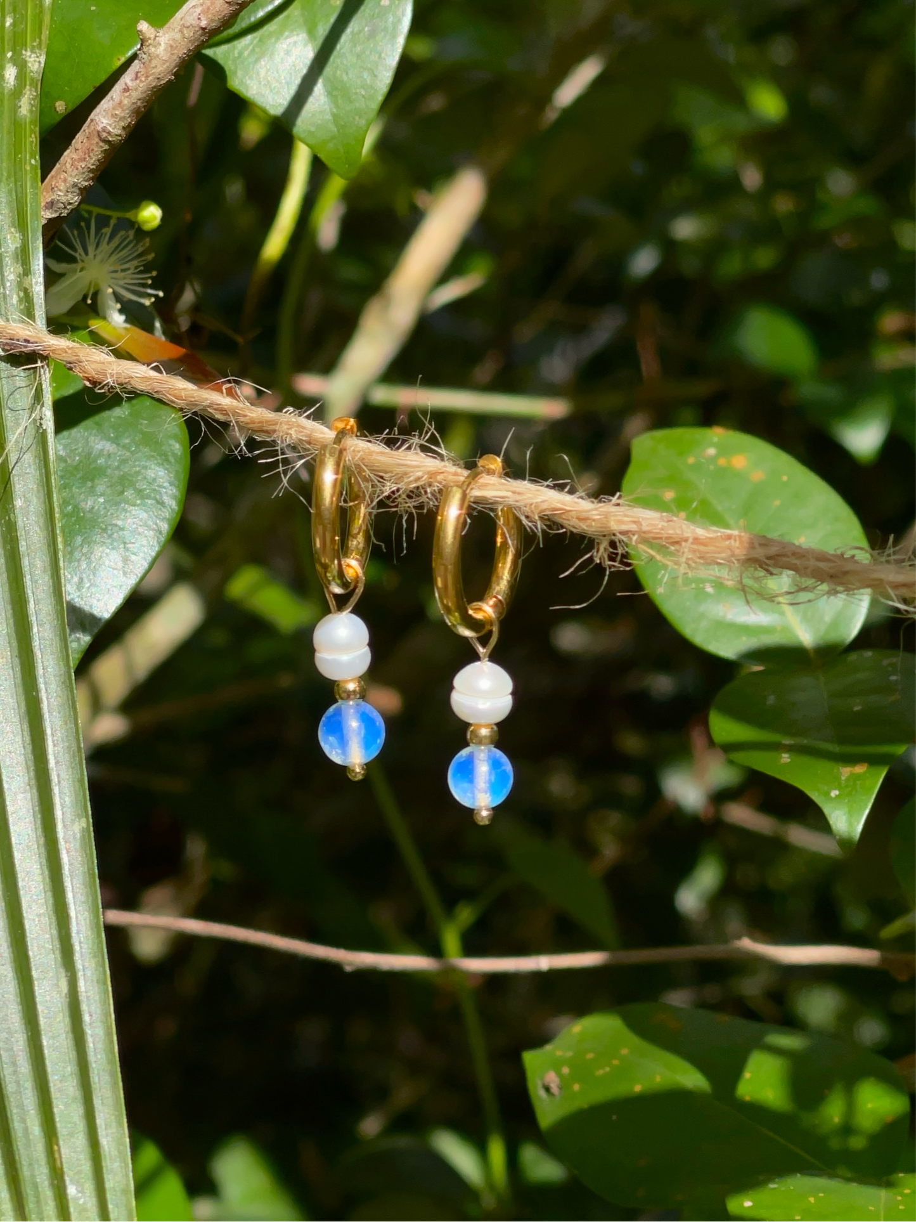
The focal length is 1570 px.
From one end to the other, the pearl and opalite pendant seen at 350,709 is roughly 17 mm.
A gripper closing on the brown twig seen at 406,292 needs an opening of about 7 mm.
